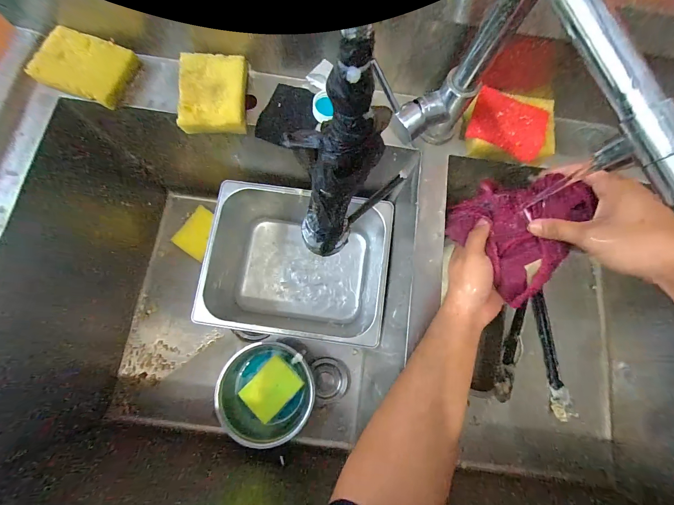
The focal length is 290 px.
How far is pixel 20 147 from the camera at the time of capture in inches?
15.47

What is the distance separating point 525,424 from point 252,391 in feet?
1.91

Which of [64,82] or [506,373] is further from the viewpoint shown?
[506,373]

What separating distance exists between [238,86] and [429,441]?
45.7 centimetres

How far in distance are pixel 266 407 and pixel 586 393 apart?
713 millimetres

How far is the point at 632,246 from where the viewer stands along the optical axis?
0.25 m

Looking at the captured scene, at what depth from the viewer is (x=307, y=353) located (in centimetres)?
63.5

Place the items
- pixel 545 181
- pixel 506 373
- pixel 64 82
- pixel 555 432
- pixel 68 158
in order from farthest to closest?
pixel 555 432 → pixel 506 373 → pixel 68 158 → pixel 64 82 → pixel 545 181

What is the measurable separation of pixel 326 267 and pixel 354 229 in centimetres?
11.0

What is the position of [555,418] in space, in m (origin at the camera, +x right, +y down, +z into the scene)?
(0.462, 0.353, 0.623)

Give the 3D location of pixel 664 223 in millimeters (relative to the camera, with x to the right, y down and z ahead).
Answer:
(261, -23, 234)

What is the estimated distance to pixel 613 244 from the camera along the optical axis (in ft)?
0.84

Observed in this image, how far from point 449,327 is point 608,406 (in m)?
0.63

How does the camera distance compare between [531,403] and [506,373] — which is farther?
[531,403]

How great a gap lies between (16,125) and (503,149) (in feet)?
2.12

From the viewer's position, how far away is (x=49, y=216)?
17.24 inches

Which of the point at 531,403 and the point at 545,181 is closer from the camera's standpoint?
the point at 545,181

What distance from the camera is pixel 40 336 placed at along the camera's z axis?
46.2 cm

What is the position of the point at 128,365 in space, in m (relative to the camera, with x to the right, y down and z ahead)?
(-0.434, 0.235, 0.612)

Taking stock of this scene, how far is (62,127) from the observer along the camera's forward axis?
463 millimetres

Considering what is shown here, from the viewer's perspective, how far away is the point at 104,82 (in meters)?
0.39

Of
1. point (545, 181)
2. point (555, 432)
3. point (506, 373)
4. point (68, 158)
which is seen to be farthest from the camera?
point (555, 432)

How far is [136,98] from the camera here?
15.73 inches
